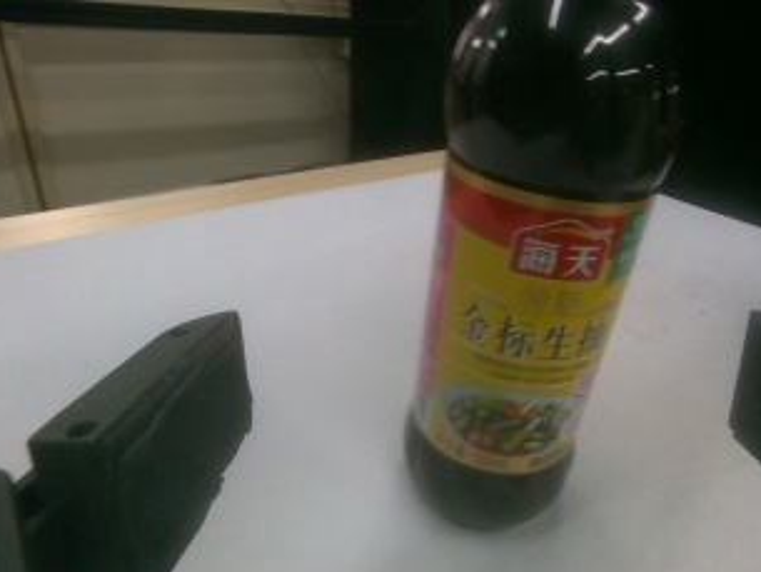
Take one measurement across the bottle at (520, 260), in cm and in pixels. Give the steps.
Physical span ≈ 5.4 cm
Endpoints: (437, 250), (628, 273)
Span in the image = √((628 − 437)² + (273 − 250)²) = 192 px
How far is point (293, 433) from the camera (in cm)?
23.3
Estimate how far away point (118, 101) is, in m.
1.332
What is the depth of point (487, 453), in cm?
17.8
